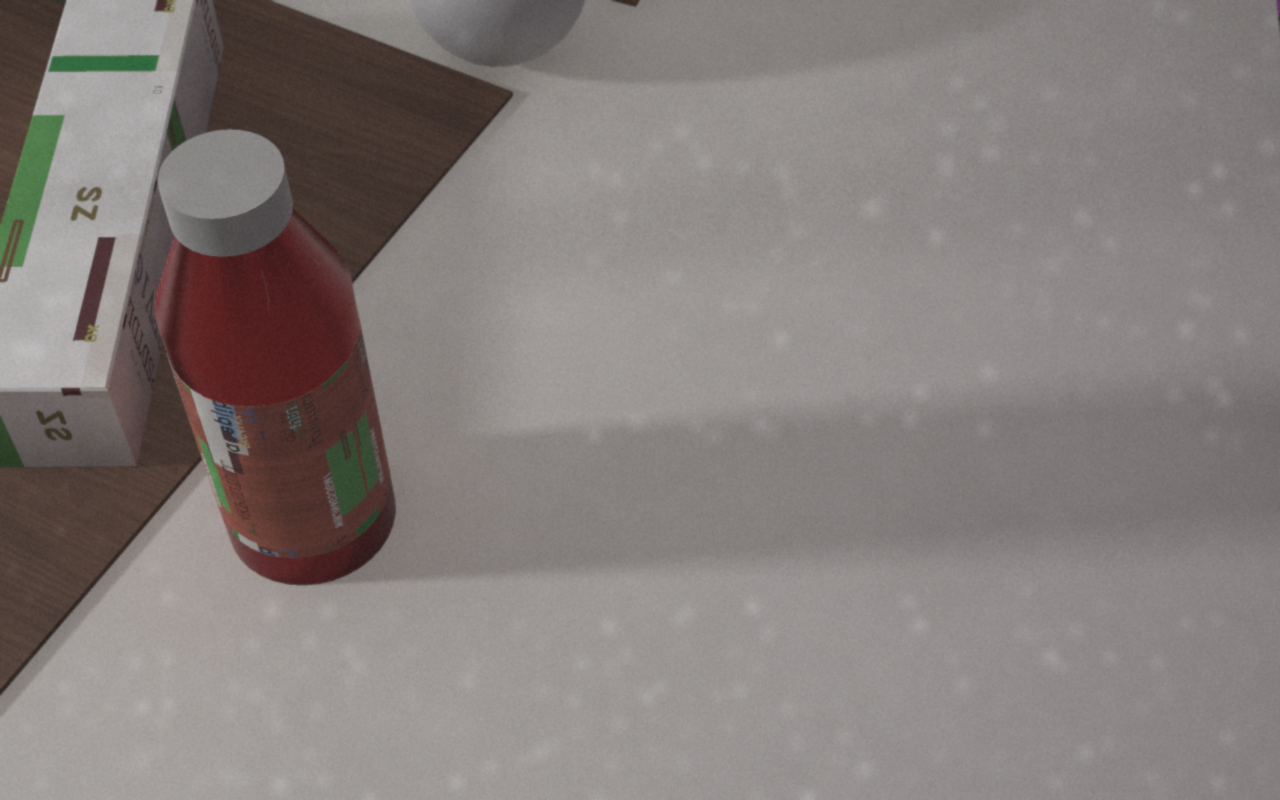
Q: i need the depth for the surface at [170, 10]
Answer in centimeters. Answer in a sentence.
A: The surface at [170, 10] appears at a camera distance of 62.3 centimeters.
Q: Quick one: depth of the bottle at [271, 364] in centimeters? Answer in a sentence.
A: Along the camera's viewing axis, the bottle at [271, 364] is 44.8 centimeters out.
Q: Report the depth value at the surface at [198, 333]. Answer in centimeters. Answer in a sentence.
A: In this image, the depth of the surface at [198, 333] is roughly 44.5 centimeters.
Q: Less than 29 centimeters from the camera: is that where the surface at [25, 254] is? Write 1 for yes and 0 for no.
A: 0
